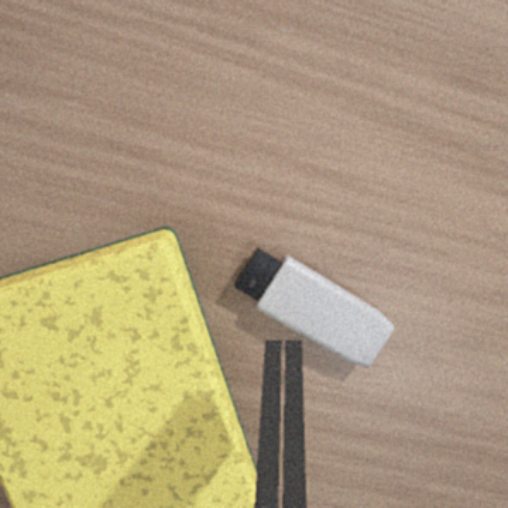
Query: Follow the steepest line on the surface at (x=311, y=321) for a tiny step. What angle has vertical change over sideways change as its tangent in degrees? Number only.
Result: 0
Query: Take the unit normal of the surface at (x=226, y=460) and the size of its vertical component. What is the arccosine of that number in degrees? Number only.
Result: 0
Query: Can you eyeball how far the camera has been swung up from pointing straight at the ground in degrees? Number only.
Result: 12
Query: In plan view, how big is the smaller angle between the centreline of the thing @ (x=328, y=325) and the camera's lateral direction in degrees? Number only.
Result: 32
